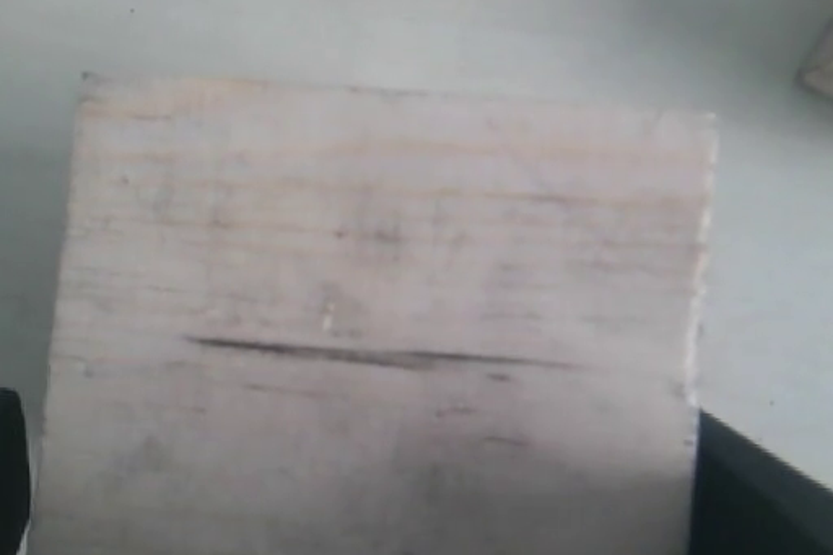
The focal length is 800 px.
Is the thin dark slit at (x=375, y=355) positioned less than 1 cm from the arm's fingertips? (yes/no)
No.

